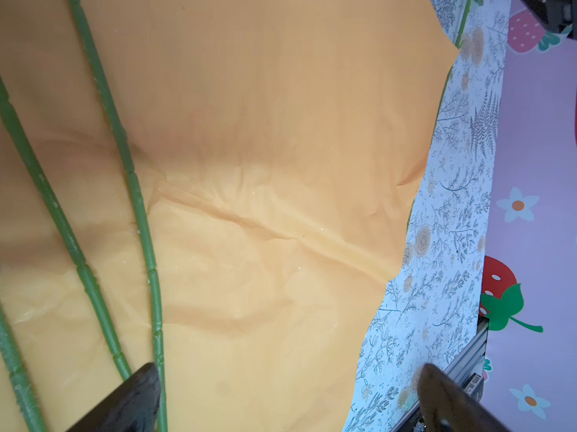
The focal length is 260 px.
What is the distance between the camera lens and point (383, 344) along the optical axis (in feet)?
1.022

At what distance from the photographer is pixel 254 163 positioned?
0.594 ft

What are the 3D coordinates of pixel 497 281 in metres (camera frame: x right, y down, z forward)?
(0.427, 0.126, 0.525)

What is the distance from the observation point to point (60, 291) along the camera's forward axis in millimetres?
127

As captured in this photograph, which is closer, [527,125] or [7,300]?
[7,300]

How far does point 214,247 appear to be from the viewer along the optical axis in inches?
6.71

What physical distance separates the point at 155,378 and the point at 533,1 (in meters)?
0.380

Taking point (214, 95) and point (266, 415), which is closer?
point (214, 95)

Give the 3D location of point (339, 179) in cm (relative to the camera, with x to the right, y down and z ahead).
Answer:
(4.5, -2.9, 23.1)

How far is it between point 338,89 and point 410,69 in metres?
0.111

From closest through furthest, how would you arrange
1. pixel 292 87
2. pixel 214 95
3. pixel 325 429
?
pixel 214 95 → pixel 292 87 → pixel 325 429

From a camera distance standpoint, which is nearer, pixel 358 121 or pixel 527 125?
pixel 358 121

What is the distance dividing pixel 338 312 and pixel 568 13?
31.3 centimetres

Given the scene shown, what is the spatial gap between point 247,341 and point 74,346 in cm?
10.2

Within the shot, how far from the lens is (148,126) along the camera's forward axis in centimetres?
14.2

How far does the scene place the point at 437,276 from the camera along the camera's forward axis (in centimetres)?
37.7

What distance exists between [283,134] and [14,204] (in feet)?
0.483

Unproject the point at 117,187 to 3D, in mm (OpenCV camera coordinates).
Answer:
(-88, -14, 136)

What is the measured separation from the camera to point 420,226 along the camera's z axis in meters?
0.330

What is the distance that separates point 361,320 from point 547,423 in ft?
1.821

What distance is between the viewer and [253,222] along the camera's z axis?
0.185m

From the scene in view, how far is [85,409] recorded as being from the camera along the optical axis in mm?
137

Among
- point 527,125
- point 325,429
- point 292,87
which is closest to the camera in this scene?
point 292,87
